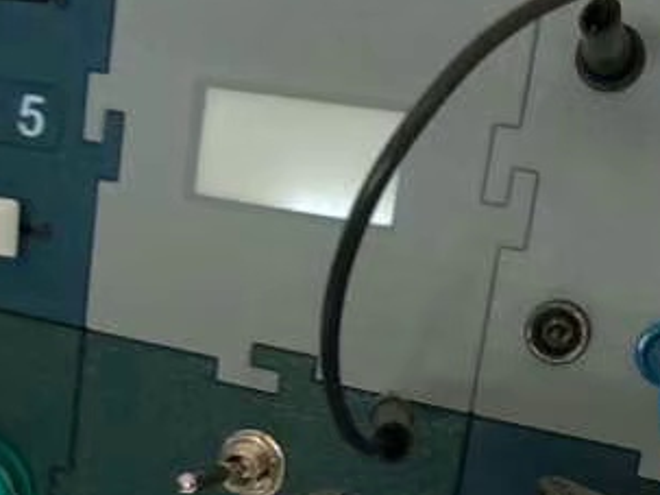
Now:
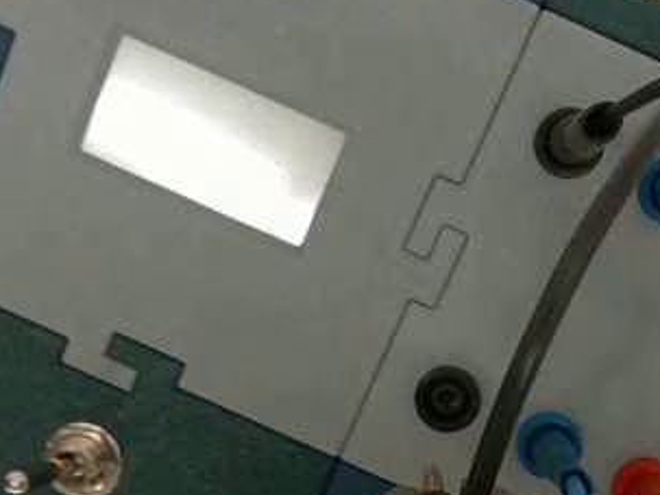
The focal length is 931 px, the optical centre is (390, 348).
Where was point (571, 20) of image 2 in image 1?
out of view
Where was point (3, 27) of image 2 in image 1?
[114, 111]
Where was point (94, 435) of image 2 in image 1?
[254, 437]
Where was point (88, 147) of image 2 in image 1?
[200, 189]
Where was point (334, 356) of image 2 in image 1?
[444, 317]
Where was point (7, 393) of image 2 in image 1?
[180, 418]
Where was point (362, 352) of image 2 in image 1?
[468, 307]
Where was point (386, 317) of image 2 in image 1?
[482, 268]
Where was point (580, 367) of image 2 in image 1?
out of view
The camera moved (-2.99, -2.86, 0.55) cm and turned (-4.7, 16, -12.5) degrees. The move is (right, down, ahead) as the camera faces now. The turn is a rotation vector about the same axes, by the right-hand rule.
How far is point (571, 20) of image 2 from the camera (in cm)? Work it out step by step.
Match in image 1: out of view, so can't triangulate
Depth ≈ 18.1 cm
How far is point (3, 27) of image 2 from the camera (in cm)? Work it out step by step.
Match in image 1: (114, 111)
Lens distortion: small
With the camera's turn undone = (114, 111) rotated by (4.7, -16, 12.5) degrees = (-134, -104)
Shift in x = -134 − 3 = -137 px
Pixels from centre = -134 − 390 = -524 px
Depth = (focal length × move right − pixels from centre × move ahead) ÷ shift = (931 × (-2.99) − (-524) × 0.55) ÷ (-137) = (-2783.69 − (-288.2)) ÷ (-137) = -2495.49 ÷ (-137) = 18.2 cm
